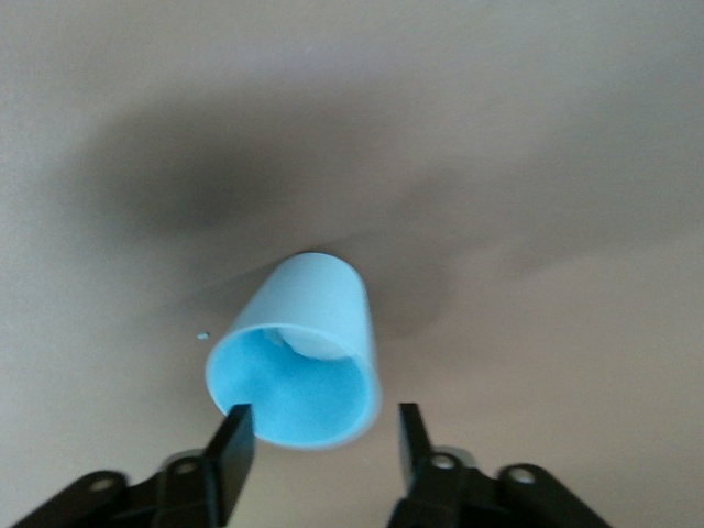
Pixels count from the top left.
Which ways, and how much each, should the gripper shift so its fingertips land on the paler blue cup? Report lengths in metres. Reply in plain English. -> Looks like 0.020 m left, 0.000 m up and 0.074 m forward.
